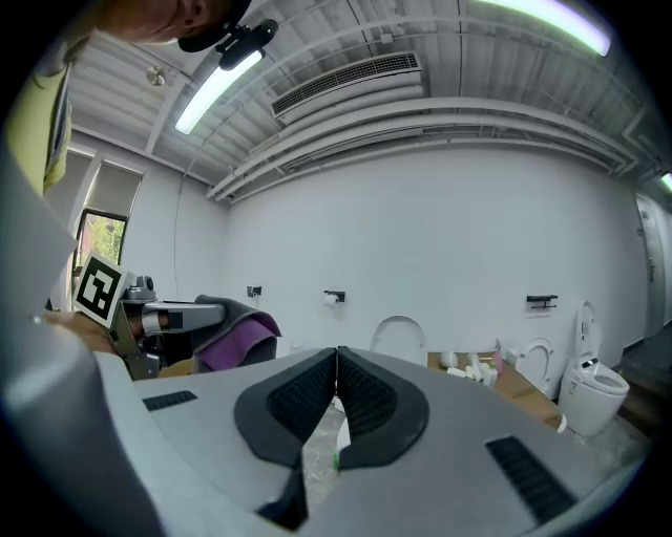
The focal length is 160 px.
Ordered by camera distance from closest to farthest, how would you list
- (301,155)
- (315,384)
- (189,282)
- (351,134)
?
(315,384), (351,134), (301,155), (189,282)

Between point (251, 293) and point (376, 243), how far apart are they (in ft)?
5.083

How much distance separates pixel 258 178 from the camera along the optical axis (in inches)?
89.02

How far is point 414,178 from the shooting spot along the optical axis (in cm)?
123.4

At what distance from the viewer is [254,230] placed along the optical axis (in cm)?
207.1

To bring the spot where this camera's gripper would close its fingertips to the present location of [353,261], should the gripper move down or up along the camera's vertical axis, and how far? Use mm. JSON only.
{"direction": "up", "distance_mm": 127}

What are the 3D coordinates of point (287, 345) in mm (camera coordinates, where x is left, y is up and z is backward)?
(409, -635, -1228)

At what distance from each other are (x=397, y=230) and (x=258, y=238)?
1728 millimetres

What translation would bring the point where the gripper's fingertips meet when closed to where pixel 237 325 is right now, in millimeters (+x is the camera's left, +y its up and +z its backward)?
(129, -24, -87)

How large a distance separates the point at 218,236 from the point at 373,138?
8.888 feet

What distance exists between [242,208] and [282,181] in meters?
0.936

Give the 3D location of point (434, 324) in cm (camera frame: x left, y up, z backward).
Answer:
(-74.2, -41.4, -105.5)

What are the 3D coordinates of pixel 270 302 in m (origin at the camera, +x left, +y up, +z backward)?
(0.773, -0.385, -1.774)

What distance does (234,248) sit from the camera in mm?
2252

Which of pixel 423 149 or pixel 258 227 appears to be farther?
pixel 258 227

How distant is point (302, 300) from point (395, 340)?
0.974m

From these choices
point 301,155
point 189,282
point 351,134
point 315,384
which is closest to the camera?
point 315,384

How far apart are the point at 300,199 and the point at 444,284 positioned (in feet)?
5.585

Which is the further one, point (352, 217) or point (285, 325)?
point (285, 325)

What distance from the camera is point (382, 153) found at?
54.71 inches

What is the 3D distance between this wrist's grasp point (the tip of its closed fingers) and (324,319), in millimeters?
1406

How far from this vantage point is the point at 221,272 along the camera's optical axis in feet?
7.765

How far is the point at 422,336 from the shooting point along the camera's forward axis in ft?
2.761

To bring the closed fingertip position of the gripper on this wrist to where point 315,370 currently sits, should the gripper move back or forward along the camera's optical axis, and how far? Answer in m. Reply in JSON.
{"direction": "back", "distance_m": 0.022}

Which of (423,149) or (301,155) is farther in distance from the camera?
(301,155)

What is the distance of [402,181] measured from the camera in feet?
4.193

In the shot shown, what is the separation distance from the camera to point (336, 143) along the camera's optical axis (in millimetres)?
1371
